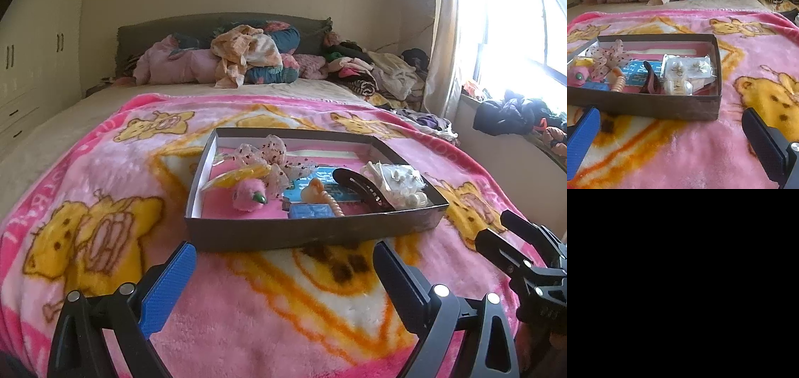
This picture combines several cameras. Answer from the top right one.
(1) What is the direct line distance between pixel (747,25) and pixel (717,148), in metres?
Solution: ~0.492 m
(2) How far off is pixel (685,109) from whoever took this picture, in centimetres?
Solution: ~21.1 cm
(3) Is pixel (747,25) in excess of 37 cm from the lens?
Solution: yes
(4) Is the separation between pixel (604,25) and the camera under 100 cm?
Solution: yes
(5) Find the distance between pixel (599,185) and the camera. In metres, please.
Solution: ~0.154 m
